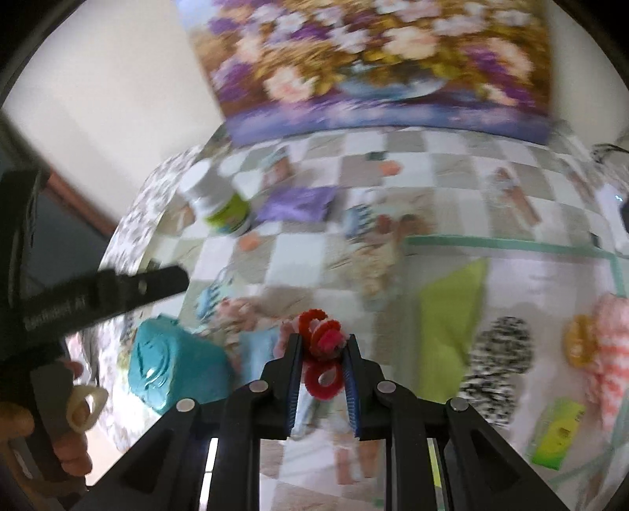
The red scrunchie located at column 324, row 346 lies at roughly 10.8 cm from the camera.
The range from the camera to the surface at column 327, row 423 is 18.7 cm.
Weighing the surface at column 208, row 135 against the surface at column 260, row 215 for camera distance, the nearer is the surface at column 260, row 215.
